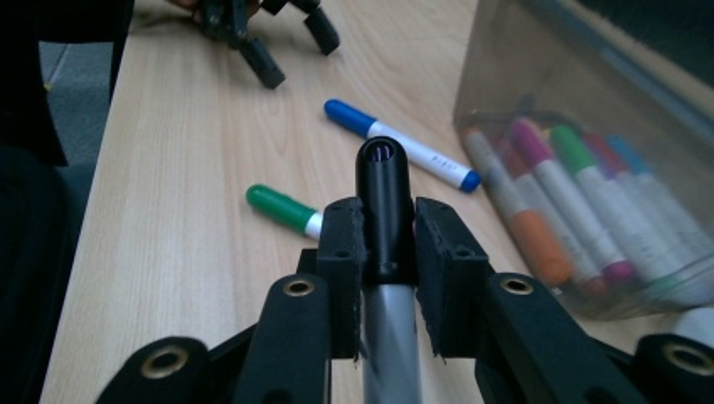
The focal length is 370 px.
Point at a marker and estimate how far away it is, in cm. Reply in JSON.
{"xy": [352, 120], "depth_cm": 28.6}
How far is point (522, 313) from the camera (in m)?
0.062
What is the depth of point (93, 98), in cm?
127.2
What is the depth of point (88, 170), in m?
0.332
